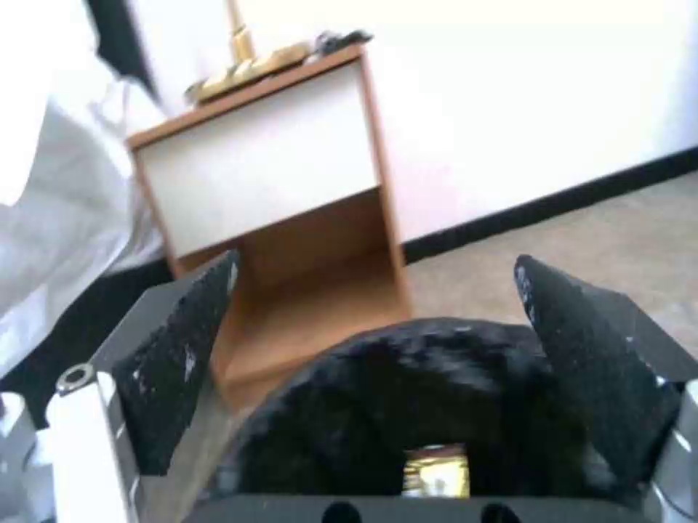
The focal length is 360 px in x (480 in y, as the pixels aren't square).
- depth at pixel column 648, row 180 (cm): 87.7
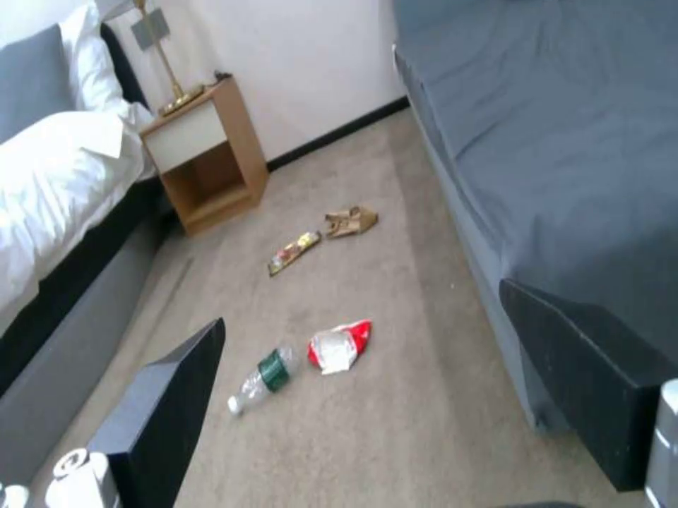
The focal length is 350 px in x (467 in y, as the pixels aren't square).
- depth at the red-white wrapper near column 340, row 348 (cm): 79.7
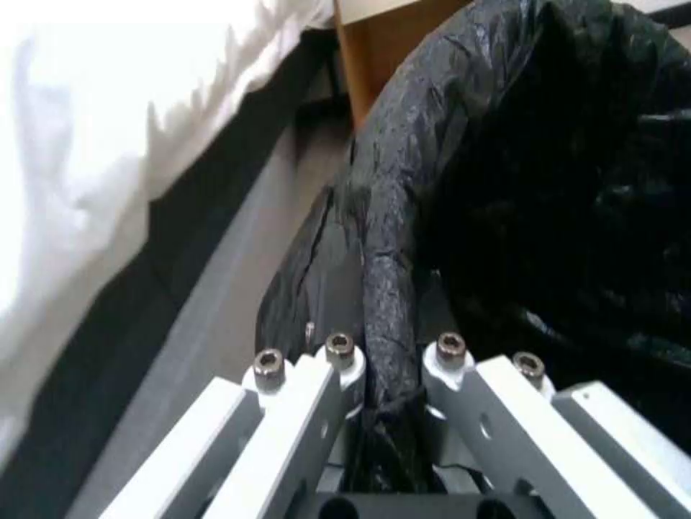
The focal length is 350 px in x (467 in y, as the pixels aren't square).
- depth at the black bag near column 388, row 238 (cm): 11.0
